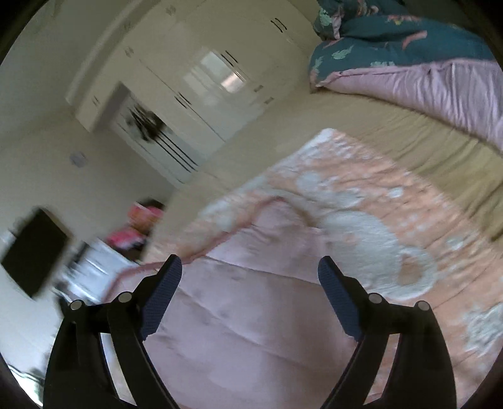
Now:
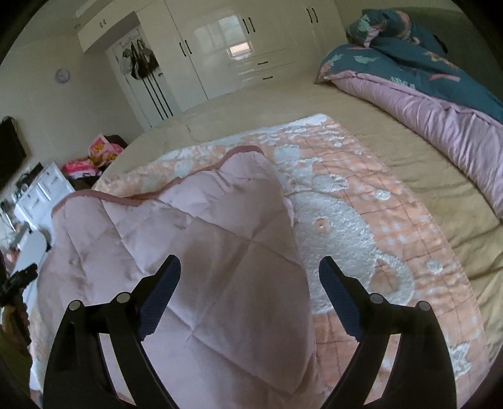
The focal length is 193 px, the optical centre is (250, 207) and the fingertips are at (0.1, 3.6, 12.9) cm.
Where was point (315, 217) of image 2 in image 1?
[343, 234]
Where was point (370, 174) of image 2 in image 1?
[381, 176]
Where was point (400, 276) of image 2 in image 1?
[422, 263]
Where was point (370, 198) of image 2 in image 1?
[386, 200]
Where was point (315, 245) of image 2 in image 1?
[347, 259]
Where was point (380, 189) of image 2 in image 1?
[393, 188]
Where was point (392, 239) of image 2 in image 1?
[411, 231]
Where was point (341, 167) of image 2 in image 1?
[355, 179]
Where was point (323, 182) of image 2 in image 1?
[343, 199]
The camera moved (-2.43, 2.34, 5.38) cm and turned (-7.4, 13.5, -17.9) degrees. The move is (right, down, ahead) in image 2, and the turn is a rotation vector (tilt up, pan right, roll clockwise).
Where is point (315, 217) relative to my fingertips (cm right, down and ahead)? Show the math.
Same point in image 1: (343, 234)
Lens distortion: too large to triangulate
Depth by eye ≈ 25.3 cm
Right of the camera ≈ 8.8 cm
Down from the camera ≈ 1.5 cm
From the fingertips = (right, down, depth) - fingertips = (8.8, 1.5, 25.3) - (0.1, 3.6, 12.9) = (8.7, -2.1, 12.4) cm
Between the fingers? no
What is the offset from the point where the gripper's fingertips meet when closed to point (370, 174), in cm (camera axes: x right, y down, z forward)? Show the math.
Same point in image 1: (381, 176)
Lens distortion: too large to triangulate
Depth by eye ≈ 27.6 cm
Right of the camera ≈ 20.1 cm
Down from the camera ≈ -5.4 cm
From the fingertips = (right, down, depth) - fingertips = (20.1, -5.4, 27.6) - (0.1, 3.6, 12.9) = (20.0, -9.0, 14.7) cm
Between the fingers? no
